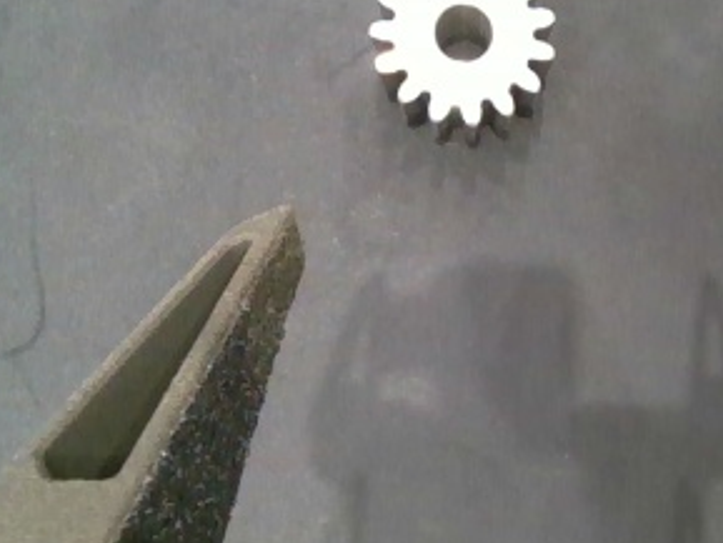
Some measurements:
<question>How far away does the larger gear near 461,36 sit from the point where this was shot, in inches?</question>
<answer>~9.5 in</answer>
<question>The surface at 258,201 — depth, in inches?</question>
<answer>~10.1 in</answer>
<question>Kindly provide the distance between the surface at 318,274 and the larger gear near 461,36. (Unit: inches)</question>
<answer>~3.3 in</answer>
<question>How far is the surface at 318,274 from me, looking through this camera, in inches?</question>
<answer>~10.0 in</answer>
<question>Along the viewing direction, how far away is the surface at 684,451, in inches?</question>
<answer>~9.4 in</answer>
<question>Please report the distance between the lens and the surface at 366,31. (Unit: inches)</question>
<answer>~9.9 in</answer>
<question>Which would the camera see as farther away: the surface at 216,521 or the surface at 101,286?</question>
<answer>The surface at 101,286</answer>
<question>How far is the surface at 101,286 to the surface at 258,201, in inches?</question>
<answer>~2.1 in</answer>
